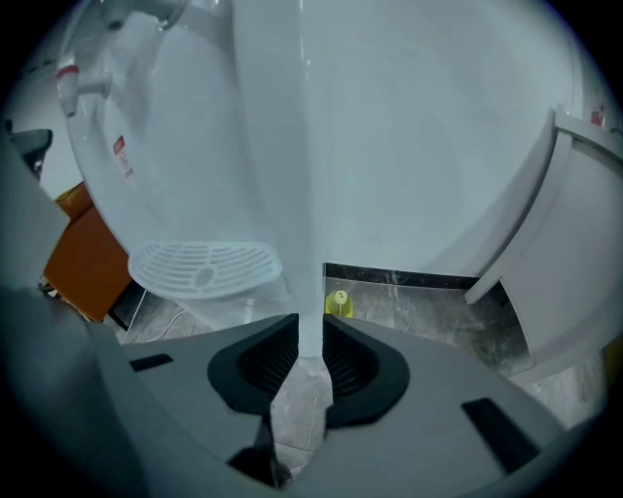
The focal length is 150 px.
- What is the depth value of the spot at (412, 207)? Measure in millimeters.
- Roughly 357 millimeters
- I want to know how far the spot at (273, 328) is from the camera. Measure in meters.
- Roughly 0.083 meters
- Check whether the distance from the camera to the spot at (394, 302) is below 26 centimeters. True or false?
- False
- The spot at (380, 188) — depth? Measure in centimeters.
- Roughly 34.1 centimeters
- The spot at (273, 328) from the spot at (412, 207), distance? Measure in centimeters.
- Roughly 43.6 centimeters
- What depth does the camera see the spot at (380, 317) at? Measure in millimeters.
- Roughly 499 millimeters
